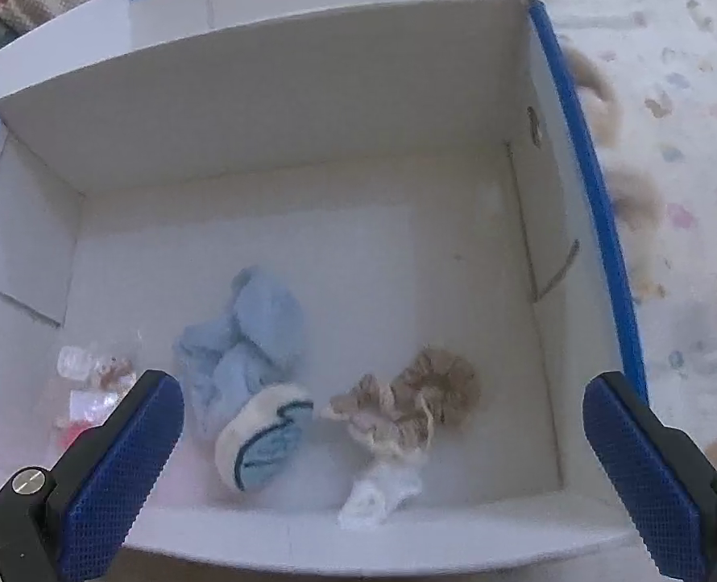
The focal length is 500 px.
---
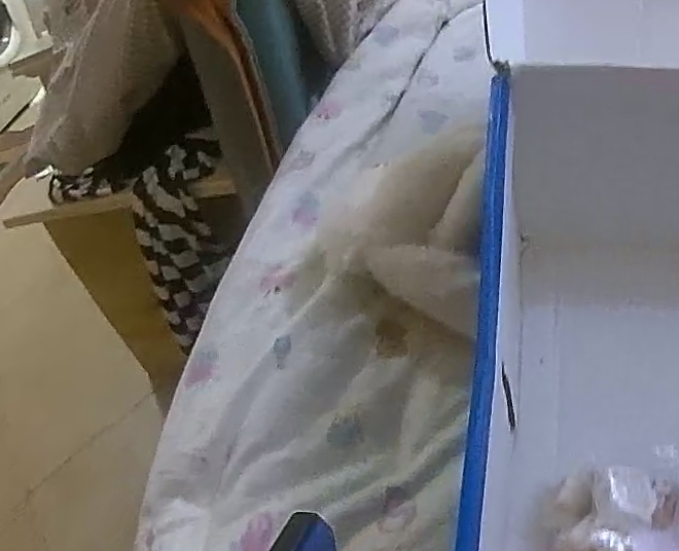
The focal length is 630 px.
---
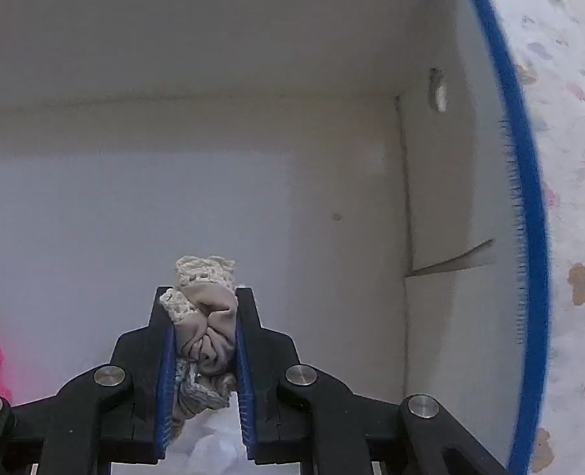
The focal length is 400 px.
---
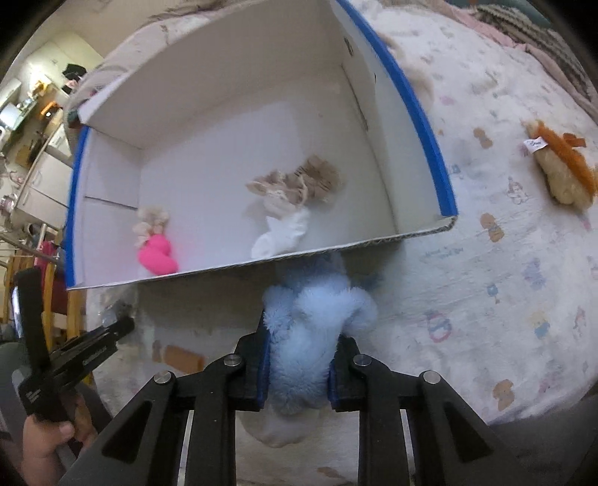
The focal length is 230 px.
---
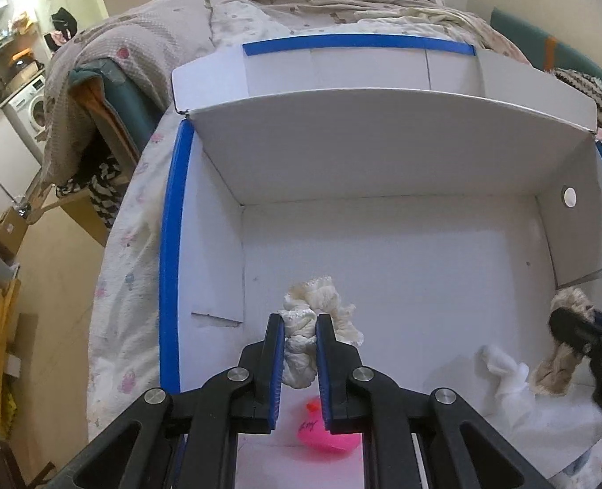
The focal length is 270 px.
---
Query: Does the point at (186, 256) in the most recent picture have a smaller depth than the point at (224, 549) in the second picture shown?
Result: Yes
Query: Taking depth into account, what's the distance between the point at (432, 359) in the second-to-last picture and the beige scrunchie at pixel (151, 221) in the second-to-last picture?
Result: 32.7 cm
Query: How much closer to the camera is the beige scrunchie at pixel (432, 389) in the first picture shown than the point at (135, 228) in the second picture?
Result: 49.0 cm
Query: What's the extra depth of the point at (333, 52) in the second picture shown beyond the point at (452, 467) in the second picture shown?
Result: 29.8 cm
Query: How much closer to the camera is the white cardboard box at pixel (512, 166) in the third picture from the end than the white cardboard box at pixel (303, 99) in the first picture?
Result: 15.6 cm
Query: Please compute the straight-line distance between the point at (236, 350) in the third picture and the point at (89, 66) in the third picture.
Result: 19.0 cm
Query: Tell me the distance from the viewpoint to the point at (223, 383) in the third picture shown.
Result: 10.4 cm
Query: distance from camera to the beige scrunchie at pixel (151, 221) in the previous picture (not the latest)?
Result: 23.9 cm
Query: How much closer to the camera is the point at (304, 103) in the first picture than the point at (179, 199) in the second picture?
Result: 43.2 cm
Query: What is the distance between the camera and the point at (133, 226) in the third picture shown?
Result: 21.9 cm
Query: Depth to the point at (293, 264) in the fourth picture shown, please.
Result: 10.9 cm
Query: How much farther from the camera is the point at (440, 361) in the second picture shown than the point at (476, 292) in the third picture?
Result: 20.7 cm
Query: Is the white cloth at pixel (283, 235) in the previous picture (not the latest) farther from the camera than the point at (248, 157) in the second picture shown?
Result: No
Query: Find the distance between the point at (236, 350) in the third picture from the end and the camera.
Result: 9.6 cm
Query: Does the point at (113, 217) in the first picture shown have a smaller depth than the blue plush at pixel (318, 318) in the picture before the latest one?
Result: No
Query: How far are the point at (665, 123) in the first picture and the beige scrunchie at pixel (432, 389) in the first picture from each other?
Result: 31.7 cm
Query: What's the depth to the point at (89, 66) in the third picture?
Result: 19.3 cm
